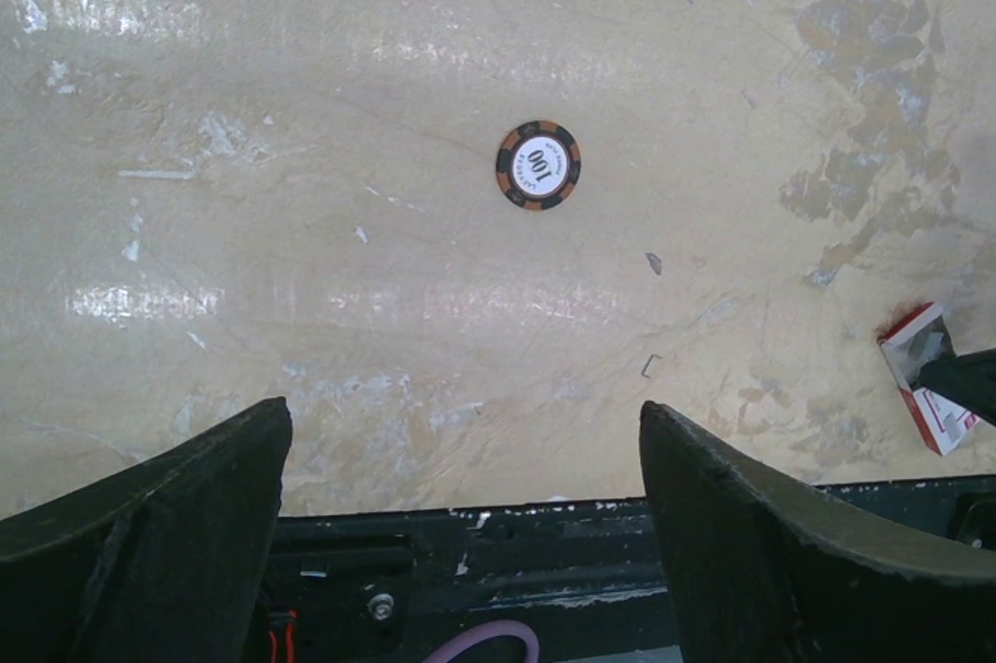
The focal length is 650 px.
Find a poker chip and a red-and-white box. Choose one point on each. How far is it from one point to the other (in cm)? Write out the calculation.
Poker chip: pixel (540, 158), depth ~ 29.1 cm
Red-and-white box: pixel (918, 339), depth ~ 40.4 cm
Difference in the image plane ~ 26.1 cm
Depth difference = 40.4 - 29.1 = 11.3 cm
Total distance = sqrt(difference in the image plane**2 + depth difference**2) = sqrt(26.1**2 + 11.3**2) = 28.4 cm
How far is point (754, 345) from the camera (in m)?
0.368
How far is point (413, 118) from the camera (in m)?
0.271
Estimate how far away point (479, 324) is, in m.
0.312
